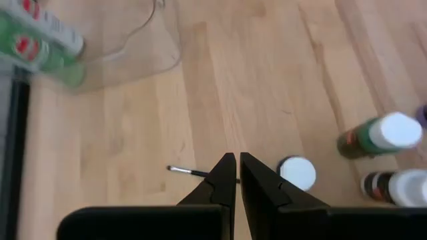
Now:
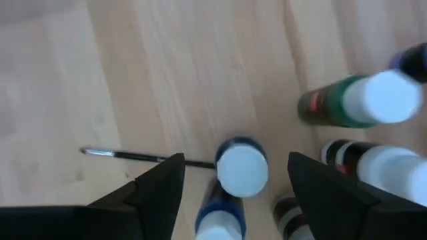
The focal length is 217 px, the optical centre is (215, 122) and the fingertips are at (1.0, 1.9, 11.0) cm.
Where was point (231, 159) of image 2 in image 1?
[290, 166]
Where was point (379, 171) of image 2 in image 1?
[403, 188]
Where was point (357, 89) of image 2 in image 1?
[378, 124]
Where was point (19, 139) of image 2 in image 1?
[124, 156]
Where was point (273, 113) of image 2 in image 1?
[316, 148]
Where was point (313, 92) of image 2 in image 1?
[348, 130]
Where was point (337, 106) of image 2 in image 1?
[366, 137]
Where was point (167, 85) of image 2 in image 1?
[234, 124]
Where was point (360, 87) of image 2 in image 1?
[380, 122]
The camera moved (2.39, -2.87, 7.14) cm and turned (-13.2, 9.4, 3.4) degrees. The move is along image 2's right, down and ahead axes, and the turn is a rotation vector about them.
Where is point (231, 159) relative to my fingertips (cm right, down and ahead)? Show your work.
Same point in image 1: (290, 166)
Lens distortion: small
With the camera's turn undone = (290, 166) rotated by (13.2, -9.4, -3.4) degrees = (252, 111)
Shift in y = 111 - 159 = -48 px
Pixels from centre = 111 - 122 = -11 px
Depth = (focal length × move down - pixels from centre × move ahead) / shift = (217 × (-2.87) - (-11) × 7.14) / (-48) = (-622.79 - (-78.54)) / (-48) = -544.25 / (-48) = 11.3 cm
Right of the camera = (x - centre x) × depth / focal length = (231 - 215) × 11.3 / 217 = 0.8 cm
Down from the camera = (y - centre y) × depth / focal length = (159 - 122) × 11.3 / 217 = 1.9 cm
Offset = (right, down, depth) - fingertips = (0.8, 1.9, 11.3) - (1.0, 1.9, 11.0) = (-0.2, 0.0, 0.3) cm
If I closed now, would that point be between the fingertips? yes
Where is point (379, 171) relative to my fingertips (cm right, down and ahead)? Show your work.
Same point in image 1: (403, 188)
Lens distortion: small
With the camera's turn undone = (403, 188) rotated by (13.2, -9.4, -3.4) degrees = (345, 123)
Shift in y = 123 - 171 = -48 px
Pixels from centre = 123 - 122 = 1 px
Depth = (focal length × move down - pixels from centre × move ahead) / shift = (217 × (-2.87) - 1 × 7.14) / (-48) = (-622.79 - 7.14) / (-48) = -629.93 / (-48) = 13.1 cm
Right of the camera ≈ 10.1 cm
Down from the camera ≈ 3.0 cm
Offset = (right, down, depth) - fingertips = (10.1, 3.0, 13.1) - (1.0, 1.9, 11.0) = (9.1, 1.1, 2.1) cm
If I closed now, would that point be between the fingertips? no
